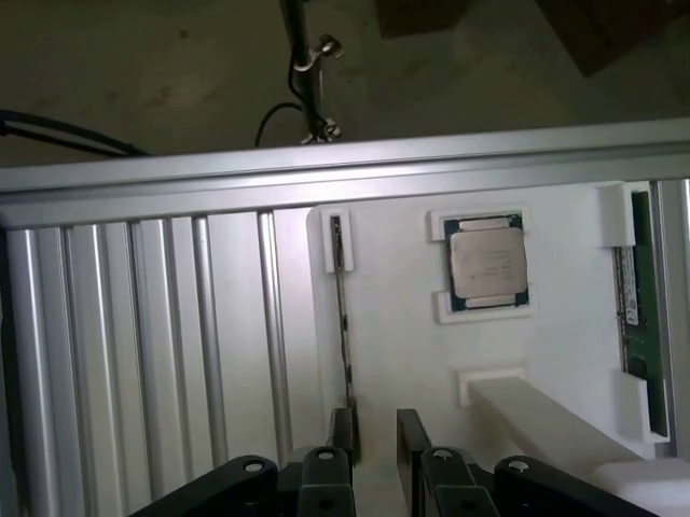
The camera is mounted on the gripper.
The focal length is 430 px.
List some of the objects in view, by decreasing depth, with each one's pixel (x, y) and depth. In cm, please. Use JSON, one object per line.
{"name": "metal stand pole", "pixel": [300, 46], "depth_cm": 39.2}
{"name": "white plastic fixture", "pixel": [568, 350], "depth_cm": 25.1}
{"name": "thin upright circuit board", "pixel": [634, 266], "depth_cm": 23.5}
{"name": "white plastic fixture", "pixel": [327, 213], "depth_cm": 22.6}

